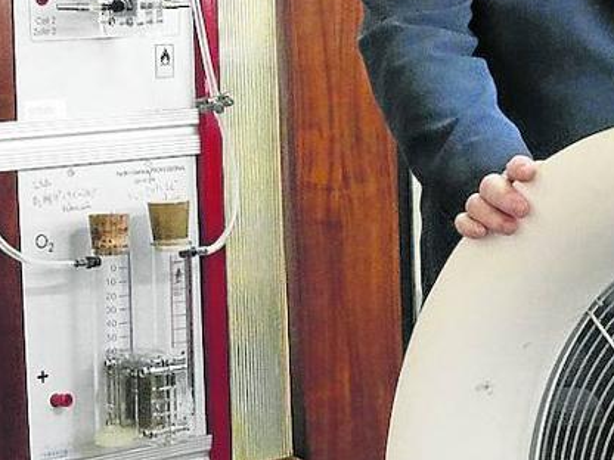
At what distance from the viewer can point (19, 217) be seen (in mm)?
2562

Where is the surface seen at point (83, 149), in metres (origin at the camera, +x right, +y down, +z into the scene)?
(-0.32, -0.12, 2.54)

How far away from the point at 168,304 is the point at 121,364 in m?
0.11

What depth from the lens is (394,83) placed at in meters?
1.76

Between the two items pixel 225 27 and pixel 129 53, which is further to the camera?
pixel 225 27

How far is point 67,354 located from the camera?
257cm

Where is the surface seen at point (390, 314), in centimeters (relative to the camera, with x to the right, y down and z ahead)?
(19, 19, 397)

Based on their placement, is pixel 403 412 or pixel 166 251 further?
pixel 166 251

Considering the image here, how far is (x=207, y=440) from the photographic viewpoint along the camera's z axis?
2674mm

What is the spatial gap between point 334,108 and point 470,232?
8.82 feet

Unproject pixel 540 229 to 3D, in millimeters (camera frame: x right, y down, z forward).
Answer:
(145, -1, 1095)

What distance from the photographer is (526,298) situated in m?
1.13

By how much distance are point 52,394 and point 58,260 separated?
19cm

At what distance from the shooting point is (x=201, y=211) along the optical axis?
265 centimetres

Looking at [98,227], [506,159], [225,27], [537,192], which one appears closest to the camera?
[537,192]

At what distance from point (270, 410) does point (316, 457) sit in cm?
15

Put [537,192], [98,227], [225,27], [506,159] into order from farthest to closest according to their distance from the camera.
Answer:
[225,27]
[98,227]
[506,159]
[537,192]

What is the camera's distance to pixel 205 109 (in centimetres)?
262

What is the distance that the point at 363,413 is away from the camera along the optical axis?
3949 mm

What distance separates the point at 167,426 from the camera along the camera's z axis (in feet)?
8.58

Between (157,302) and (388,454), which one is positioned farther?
(157,302)

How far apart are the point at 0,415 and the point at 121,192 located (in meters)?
0.37

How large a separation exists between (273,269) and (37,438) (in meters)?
1.31
